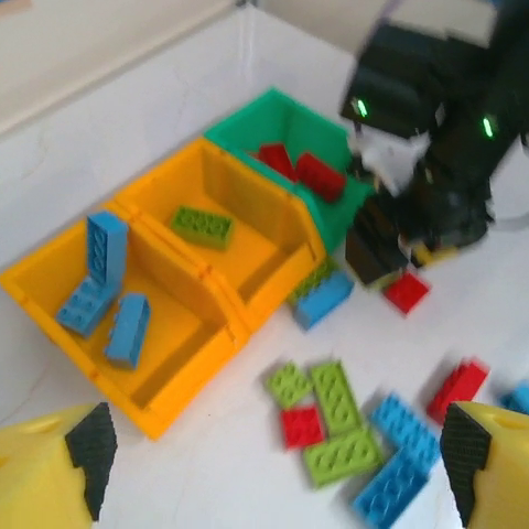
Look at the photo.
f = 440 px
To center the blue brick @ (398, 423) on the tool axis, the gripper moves 4 in to the right and 8 in down.
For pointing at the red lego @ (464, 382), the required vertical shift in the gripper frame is down.
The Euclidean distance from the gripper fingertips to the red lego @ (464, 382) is 14 in.
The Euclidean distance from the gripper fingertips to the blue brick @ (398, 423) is 12 in.
